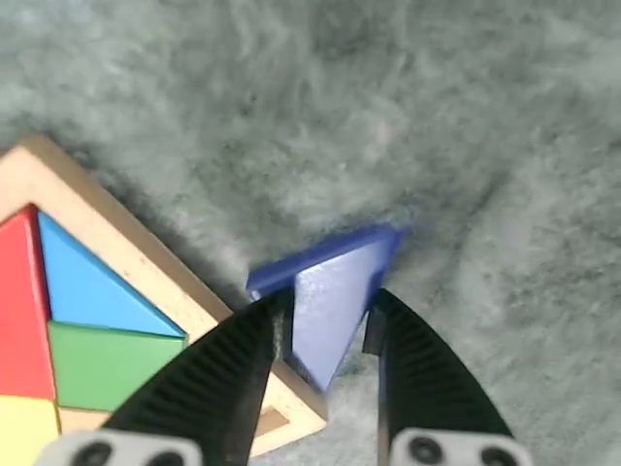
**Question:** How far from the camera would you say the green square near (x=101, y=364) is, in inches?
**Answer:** 5.1

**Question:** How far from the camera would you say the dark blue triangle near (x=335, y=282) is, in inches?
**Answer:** 4.6

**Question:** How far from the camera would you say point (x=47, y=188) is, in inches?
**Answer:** 3.7

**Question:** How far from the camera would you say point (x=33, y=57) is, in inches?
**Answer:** 3.3

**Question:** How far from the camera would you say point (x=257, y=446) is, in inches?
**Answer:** 6.1

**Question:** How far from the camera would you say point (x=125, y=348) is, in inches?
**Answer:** 5.0

